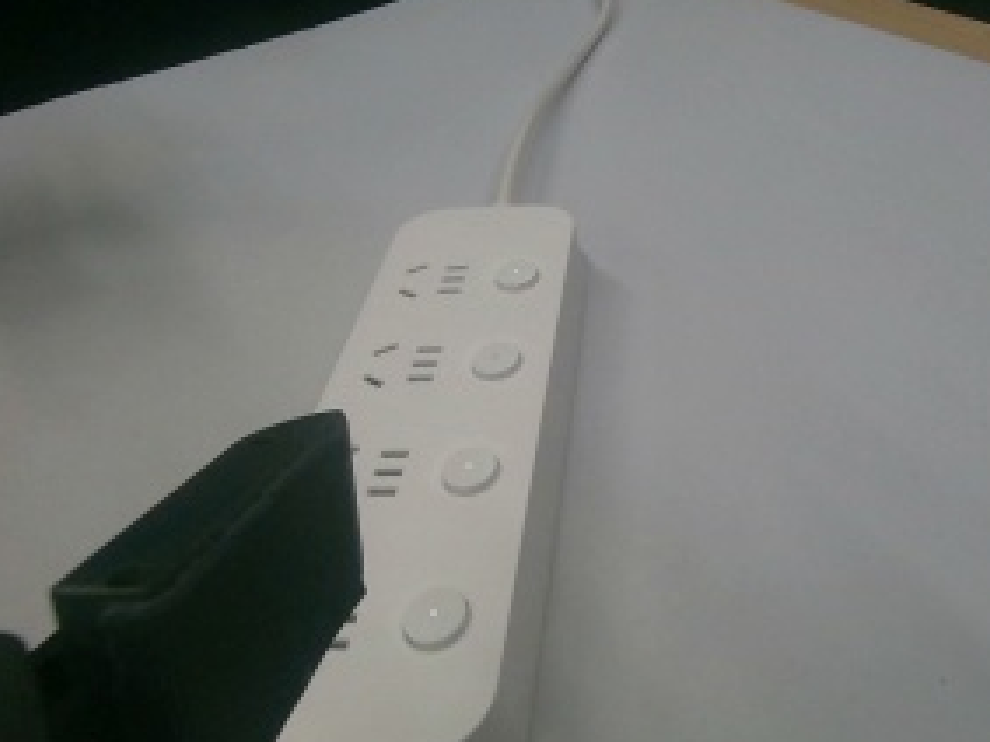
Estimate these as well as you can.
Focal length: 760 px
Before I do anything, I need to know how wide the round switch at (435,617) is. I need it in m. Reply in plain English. Maybe 0.014 metres.
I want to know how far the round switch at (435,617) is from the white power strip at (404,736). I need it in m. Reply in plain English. Roughly 0.026 metres in a straight line.
